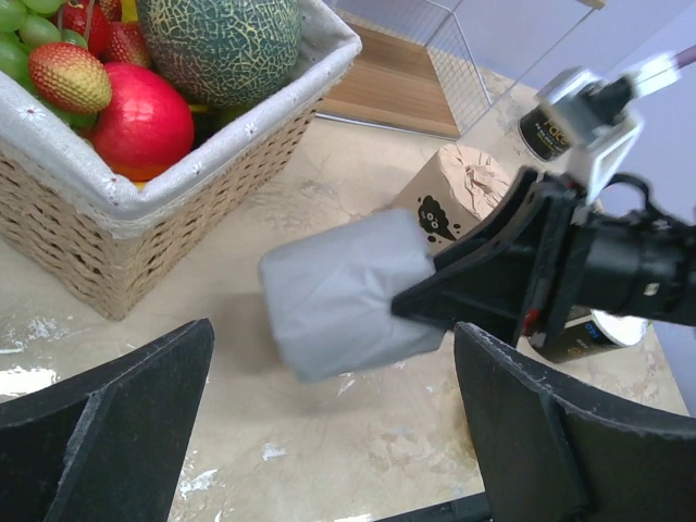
**Question:** If I poke the green fruit at 228,53 on its left side, will it slide toward the centre of the photo?
**Answer:** Yes

**Question:** If the picture loses rows of pixels from its top, does the green fruit at 228,53 outlast the grey paper towel roll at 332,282?
**Answer:** No

